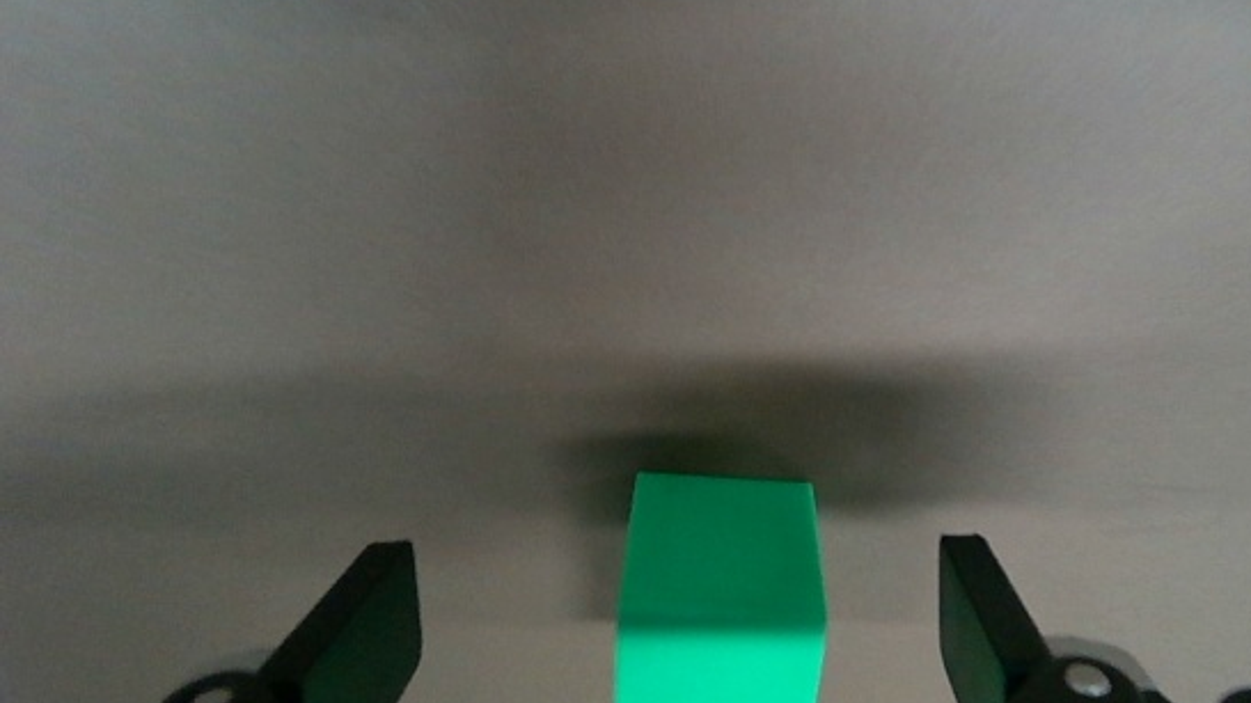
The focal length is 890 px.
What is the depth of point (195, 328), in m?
0.16
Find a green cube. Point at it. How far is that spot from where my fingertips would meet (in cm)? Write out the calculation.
Where the fingertips would meet: pixel (680, 552), depth ≈ 16.4 cm
Green cube: pixel (720, 621), depth ≈ 14.2 cm
Forward = object depth − fingertip depth = 14.2 − 16.4 = -2.2 cm
Right of the fingertips ≈ 0.8 cm
Down from the fingertips ≈ 0.3 cm
Total distance = √(forward² + right² + down²) = √((-2.2)² + 0.8² + 0.3²) = 2.4 cm
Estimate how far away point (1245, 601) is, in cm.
19.1
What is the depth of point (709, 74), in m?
0.14
